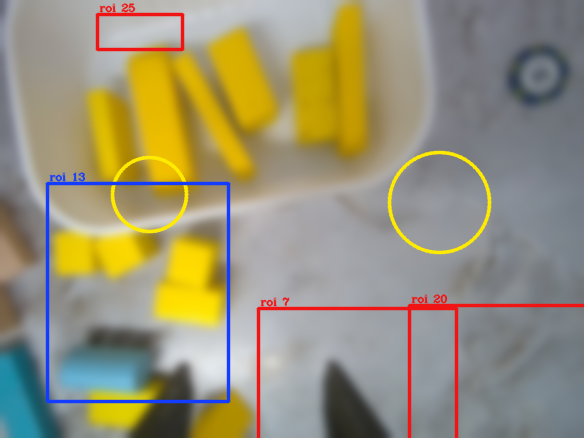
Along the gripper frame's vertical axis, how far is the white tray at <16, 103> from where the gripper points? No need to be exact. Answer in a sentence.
Move 7 cm up.
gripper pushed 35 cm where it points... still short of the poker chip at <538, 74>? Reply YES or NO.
NO
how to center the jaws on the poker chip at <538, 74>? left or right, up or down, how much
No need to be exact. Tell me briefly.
20 cm right and 9 cm up, then it's aligned.
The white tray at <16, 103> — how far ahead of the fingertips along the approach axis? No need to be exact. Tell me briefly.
Around 11 cm forward.
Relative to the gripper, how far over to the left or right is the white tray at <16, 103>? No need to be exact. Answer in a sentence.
My estimate is 15 cm left.
